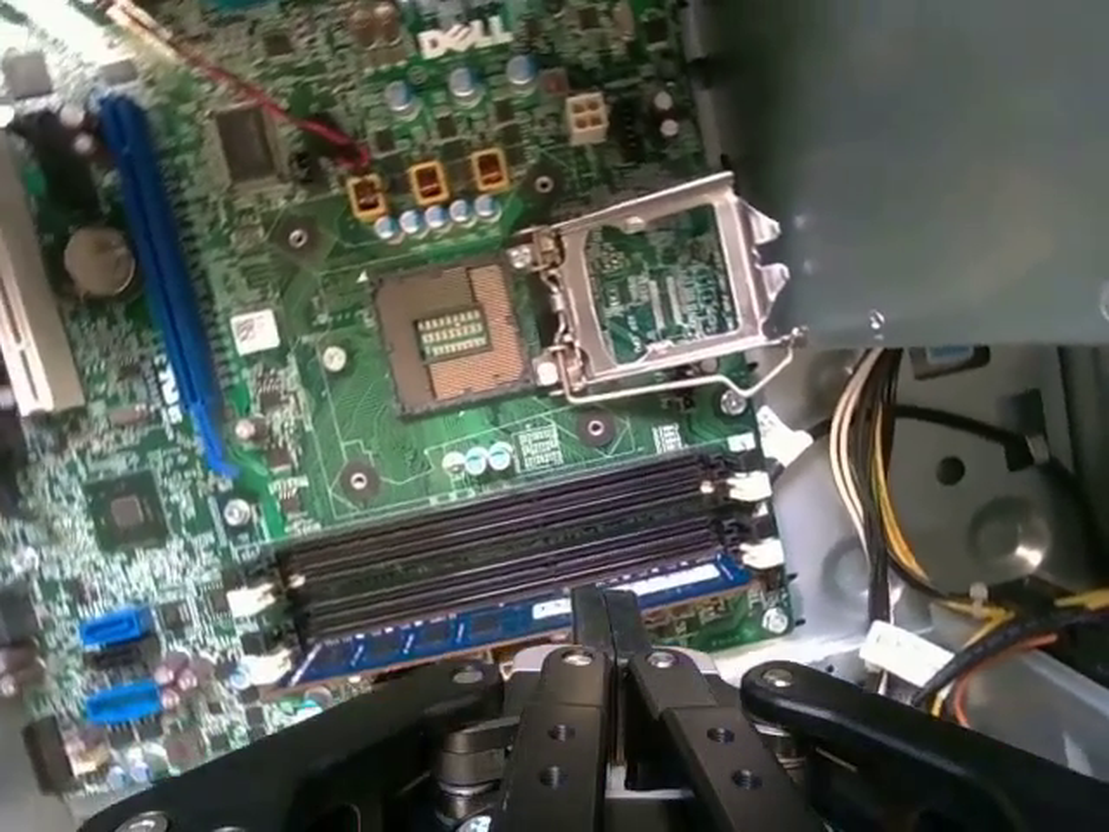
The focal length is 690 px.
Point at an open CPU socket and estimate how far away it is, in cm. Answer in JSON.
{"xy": [454, 335], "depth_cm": 20.6}
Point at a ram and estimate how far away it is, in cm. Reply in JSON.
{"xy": [505, 633], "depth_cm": 18.9}
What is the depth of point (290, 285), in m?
0.203
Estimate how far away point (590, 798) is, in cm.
7.4
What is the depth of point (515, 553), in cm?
21.0
